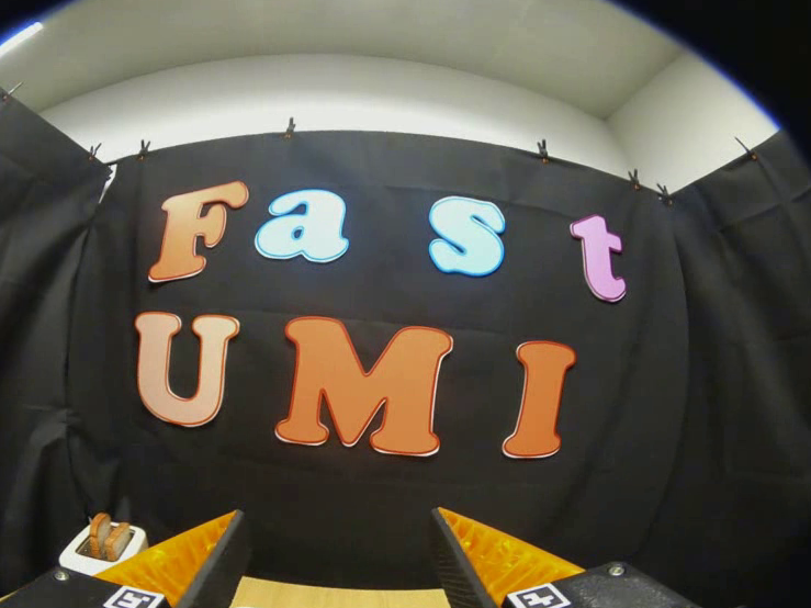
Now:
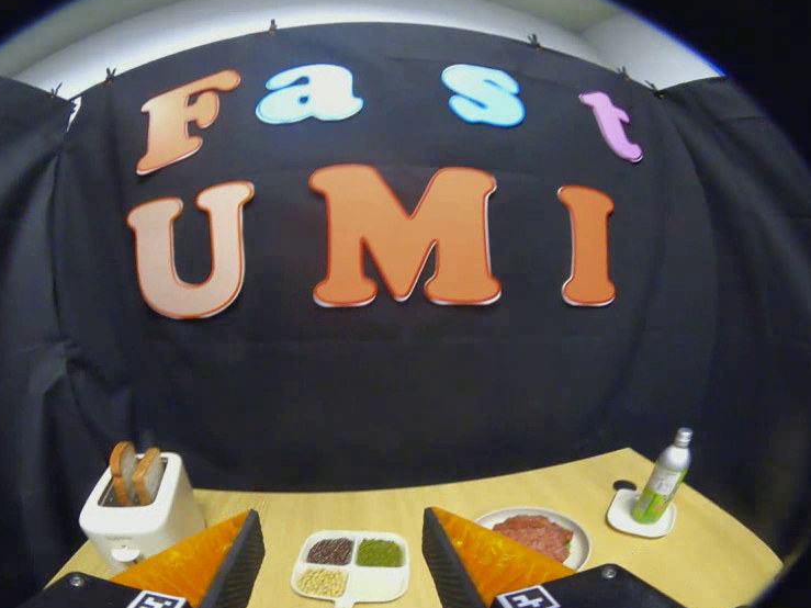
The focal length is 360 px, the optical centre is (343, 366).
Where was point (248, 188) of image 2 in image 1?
[235, 324]
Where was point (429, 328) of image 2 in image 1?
[371, 470]
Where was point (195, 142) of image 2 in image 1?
[200, 261]
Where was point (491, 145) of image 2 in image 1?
[459, 298]
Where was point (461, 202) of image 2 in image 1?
[416, 363]
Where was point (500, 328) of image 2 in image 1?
[437, 475]
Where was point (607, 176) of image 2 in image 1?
[577, 323]
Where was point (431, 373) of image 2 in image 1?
[366, 503]
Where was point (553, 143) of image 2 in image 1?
[526, 290]
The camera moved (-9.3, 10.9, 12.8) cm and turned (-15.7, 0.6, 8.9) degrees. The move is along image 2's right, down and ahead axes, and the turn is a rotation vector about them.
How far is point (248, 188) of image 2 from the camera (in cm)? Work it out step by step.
Same point in image 1: (235, 324)
Lens distortion: too large to triangulate
Depth by eye ~ 59.6 cm
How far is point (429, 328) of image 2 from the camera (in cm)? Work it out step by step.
Same point in image 1: (371, 470)
Lens distortion: too large to triangulate
Depth by eye ~ 66.9 cm
